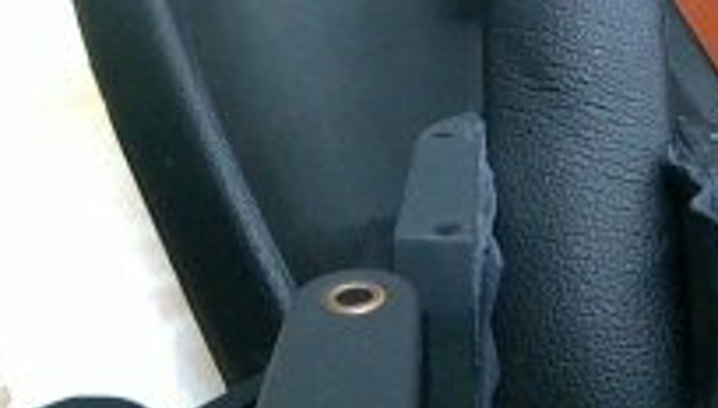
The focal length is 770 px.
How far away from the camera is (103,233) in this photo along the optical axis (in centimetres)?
21.2

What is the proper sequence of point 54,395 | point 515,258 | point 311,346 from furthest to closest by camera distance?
point 54,395, point 515,258, point 311,346

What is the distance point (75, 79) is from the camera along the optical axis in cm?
22.7

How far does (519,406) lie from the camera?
0.08 metres

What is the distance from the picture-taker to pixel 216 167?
0.344ft

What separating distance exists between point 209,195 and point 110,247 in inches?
4.55

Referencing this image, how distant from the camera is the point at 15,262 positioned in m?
0.21

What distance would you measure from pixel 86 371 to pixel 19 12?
104mm

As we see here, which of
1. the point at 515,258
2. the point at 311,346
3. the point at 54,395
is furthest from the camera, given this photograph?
the point at 54,395

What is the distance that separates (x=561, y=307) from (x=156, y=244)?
148mm

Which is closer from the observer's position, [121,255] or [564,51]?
[564,51]

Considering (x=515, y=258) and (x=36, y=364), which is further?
(x=36, y=364)

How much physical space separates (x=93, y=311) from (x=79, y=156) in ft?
0.14

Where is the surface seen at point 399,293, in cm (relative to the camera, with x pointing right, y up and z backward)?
(0.4, -0.9, -7.5)

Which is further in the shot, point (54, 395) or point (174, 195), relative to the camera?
point (54, 395)

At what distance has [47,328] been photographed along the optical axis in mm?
201

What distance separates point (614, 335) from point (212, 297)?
5.2cm

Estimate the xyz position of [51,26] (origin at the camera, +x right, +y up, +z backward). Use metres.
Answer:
(-0.085, 0.051, -0.233)

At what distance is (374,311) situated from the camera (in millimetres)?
73

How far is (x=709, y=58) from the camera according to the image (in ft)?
0.57

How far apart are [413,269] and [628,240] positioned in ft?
0.09

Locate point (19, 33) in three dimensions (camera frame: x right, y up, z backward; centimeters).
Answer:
(-9.2, 4.8, -23.0)

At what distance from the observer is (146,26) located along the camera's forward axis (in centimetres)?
11.1
